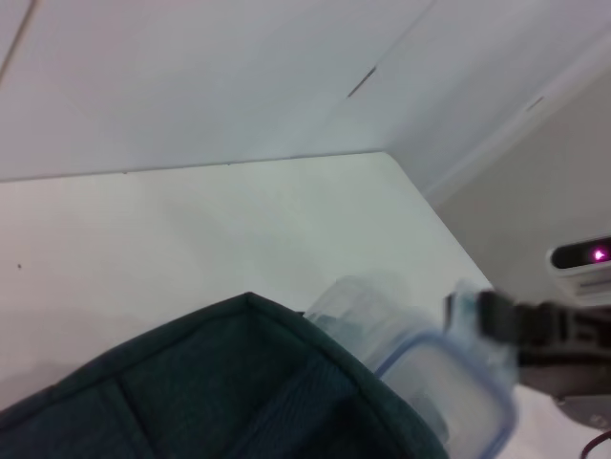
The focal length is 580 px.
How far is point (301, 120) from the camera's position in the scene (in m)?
0.609

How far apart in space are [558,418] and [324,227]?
1.288ft

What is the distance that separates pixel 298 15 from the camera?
1.443 feet

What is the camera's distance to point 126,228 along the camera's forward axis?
0.459 metres

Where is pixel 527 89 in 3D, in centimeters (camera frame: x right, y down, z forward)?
(39.7, -25.0, 102.6)

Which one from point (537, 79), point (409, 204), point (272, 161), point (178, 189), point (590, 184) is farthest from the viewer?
point (590, 184)

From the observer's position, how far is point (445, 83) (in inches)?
30.19

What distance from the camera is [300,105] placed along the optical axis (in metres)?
0.576

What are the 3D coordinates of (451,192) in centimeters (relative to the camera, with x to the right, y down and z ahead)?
(38.2, -10.0, 147.4)

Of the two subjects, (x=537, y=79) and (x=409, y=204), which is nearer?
(x=409, y=204)

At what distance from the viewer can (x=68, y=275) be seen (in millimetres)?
400

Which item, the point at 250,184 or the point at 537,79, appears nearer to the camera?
the point at 250,184

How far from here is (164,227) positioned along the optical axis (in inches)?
19.15

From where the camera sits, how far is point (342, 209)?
0.694 metres

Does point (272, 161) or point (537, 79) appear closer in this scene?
point (272, 161)

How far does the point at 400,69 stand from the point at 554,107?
793 millimetres

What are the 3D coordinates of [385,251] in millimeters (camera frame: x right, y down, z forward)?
(103, 24, 702)

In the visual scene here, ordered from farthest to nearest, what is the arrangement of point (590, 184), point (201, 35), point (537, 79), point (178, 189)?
point (590, 184), point (537, 79), point (178, 189), point (201, 35)

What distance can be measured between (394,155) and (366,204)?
0.217 metres

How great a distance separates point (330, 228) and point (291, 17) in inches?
10.62

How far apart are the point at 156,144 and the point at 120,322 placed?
0.156m

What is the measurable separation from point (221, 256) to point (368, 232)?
24.6 cm

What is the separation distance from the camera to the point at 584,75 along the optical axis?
3.902 ft
